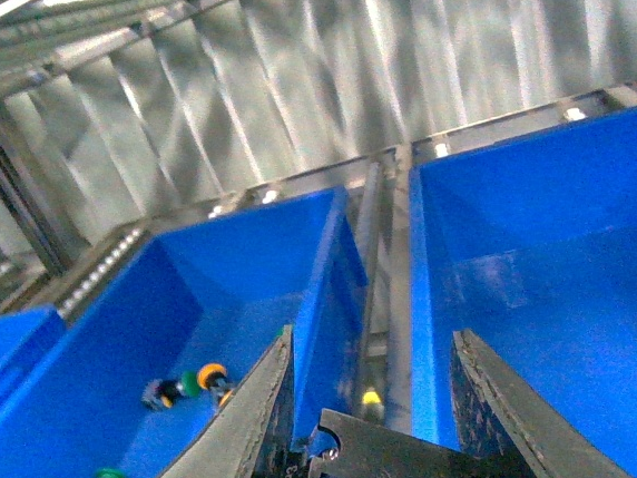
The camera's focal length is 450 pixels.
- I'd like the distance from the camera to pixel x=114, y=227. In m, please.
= 1.432
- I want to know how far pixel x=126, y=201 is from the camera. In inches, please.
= 55.8
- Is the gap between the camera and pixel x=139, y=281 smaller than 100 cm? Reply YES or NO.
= YES
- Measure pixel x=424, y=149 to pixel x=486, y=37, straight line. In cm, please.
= 28.5
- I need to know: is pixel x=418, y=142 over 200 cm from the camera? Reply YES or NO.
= NO
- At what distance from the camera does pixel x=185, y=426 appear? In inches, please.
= 22.6
